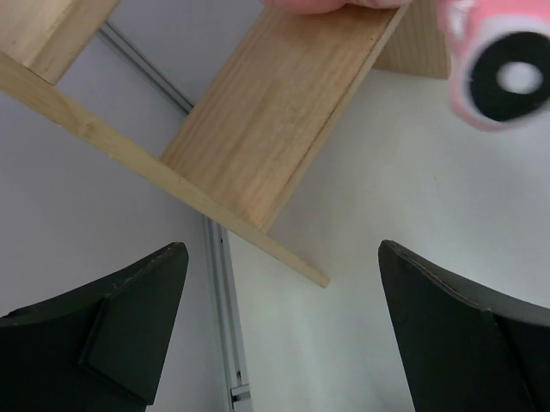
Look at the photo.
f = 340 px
[request] How far to the side of the end effector does the shelf board at (45, 33) lie? Tell me briefly.
[reply] Around 10.8 cm left.
[request] What's the approach distance from the fingertips to the shelf board at (45, 33)? Tell me briefly.
[reply] 7.4 cm from the fingertips.
